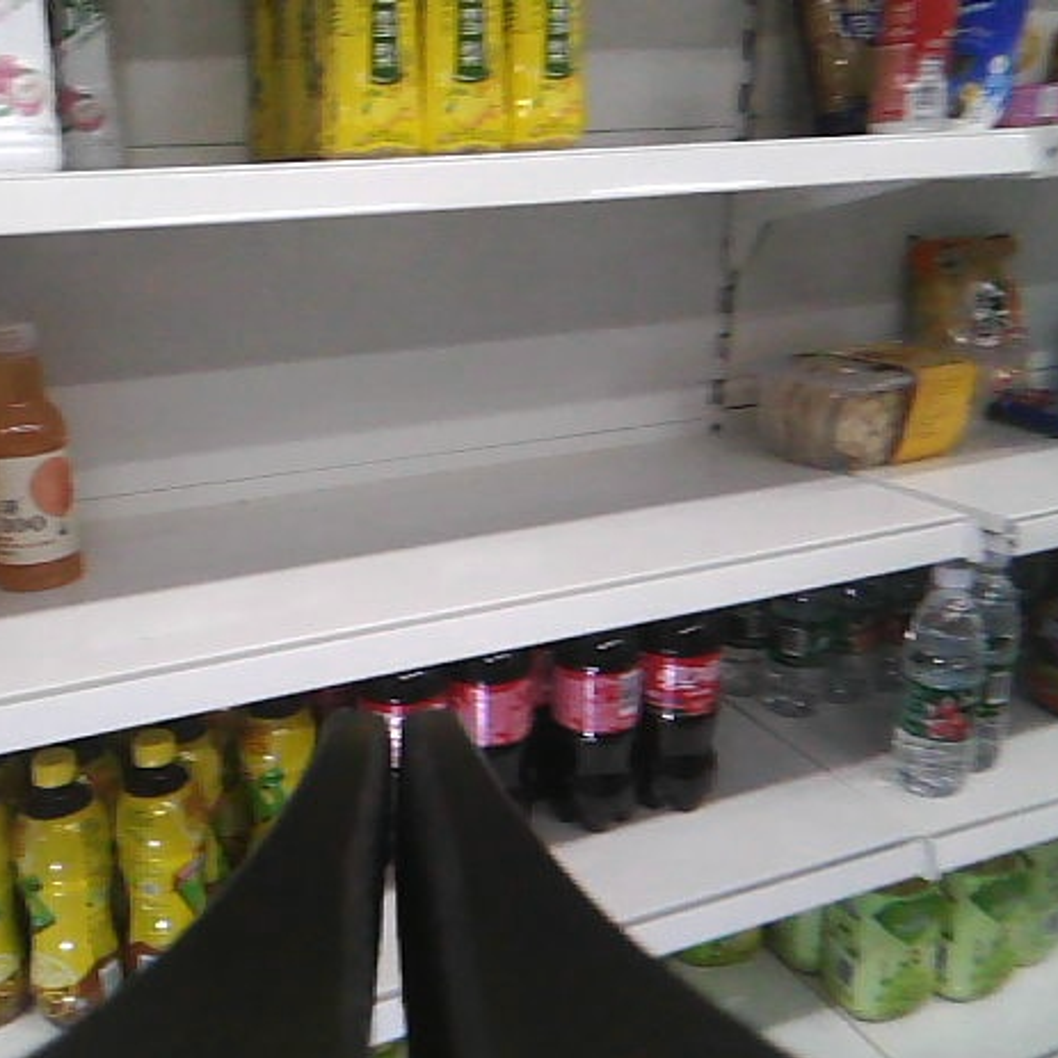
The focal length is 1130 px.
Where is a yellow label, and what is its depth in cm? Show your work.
Location: (465, 58)
Endpoints: (423, 76), (503, 76)
Apparent size = 503 - 423 = 80 px
Physical size ~ 5.6 cm
Distance = focal length * physical size / apparent size = 1130 * 5.6 / 80 = 79.1 cm
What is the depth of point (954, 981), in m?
1.14
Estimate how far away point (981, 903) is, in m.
1.13
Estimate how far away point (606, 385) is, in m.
1.16
